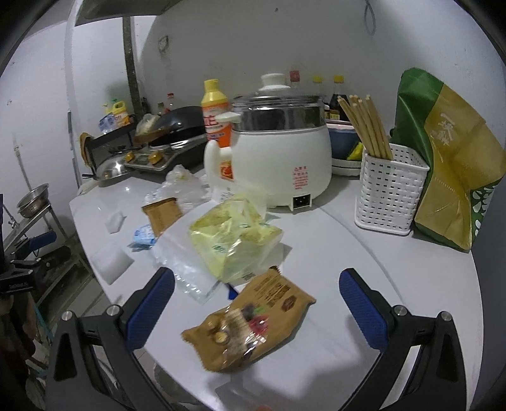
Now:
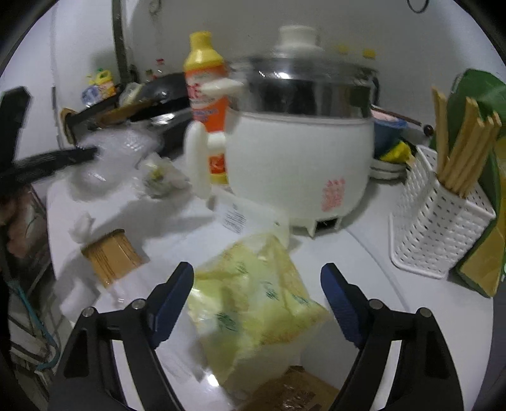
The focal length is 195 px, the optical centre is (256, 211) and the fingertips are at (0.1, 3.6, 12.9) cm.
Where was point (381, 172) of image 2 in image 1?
[350, 170]
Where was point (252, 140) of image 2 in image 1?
[247, 148]
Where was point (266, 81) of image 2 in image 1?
[253, 112]
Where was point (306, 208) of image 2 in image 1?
[284, 189]
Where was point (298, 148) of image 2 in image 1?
[275, 149]
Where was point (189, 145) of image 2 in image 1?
[207, 155]
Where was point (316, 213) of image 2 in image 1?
[292, 193]
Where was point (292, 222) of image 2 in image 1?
[276, 201]
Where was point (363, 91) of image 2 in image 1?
[315, 109]
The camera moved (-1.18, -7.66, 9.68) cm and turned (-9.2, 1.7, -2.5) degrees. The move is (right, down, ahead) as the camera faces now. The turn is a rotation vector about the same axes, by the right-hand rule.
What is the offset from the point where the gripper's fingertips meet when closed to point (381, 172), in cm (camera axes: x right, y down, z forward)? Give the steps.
In image 1: (350, 170)
Lens distortion: too large to triangulate
Depth by eye: about 26.9 cm
Right of the camera: about 20.8 cm
Down from the camera: about -6.4 cm
Offset = (right, down, depth) - fingertips = (20.8, -6.4, 26.9) - (0.1, 3.6, 12.9) = (20.7, -10.0, 14.0) cm
Is that point where the fingertips would close? no
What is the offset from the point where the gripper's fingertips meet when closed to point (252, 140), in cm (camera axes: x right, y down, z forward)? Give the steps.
In image 1: (247, 148)
Lens distortion: too large to triangulate
Depth by eye: about 16.3 cm
Right of the camera: about -0.3 cm
Down from the camera: about -6.2 cm
Offset = (right, down, depth) - fingertips = (-0.3, -6.2, 16.3) - (0.1, 3.6, 12.9) = (-0.4, -9.8, 3.4) cm
Is that point where the fingertips would close? no
